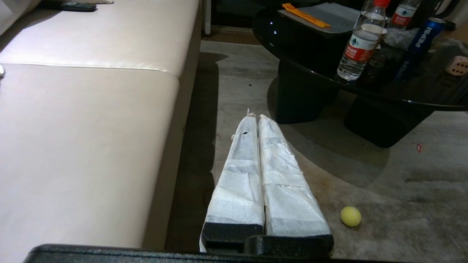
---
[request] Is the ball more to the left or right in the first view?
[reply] right
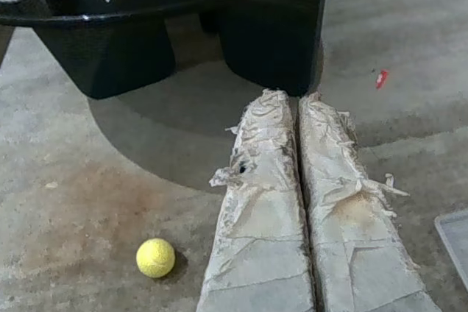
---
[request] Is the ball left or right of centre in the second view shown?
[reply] left
